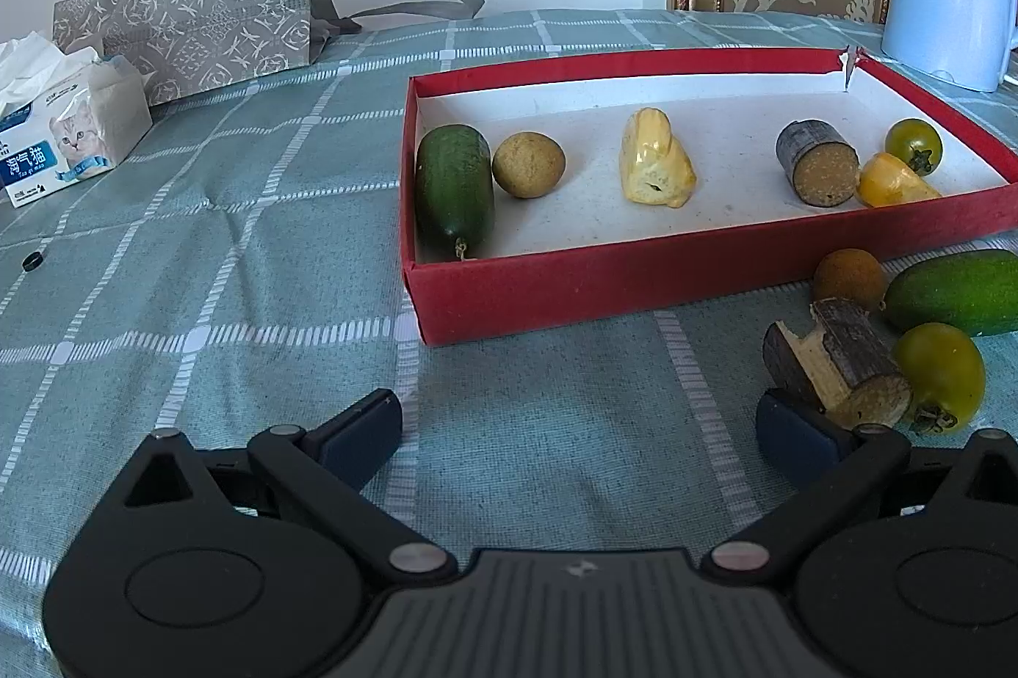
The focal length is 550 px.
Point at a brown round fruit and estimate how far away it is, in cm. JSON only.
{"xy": [528, 166], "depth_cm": 23.3}
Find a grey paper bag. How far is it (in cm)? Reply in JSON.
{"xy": [197, 19], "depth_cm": 37.3}
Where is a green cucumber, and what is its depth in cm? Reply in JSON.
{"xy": [455, 188], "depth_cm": 20.1}
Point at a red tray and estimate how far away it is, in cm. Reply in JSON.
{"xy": [660, 283], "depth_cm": 18.4}
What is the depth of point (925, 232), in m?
0.21
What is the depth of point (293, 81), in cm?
41.0
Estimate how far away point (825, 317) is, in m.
0.14
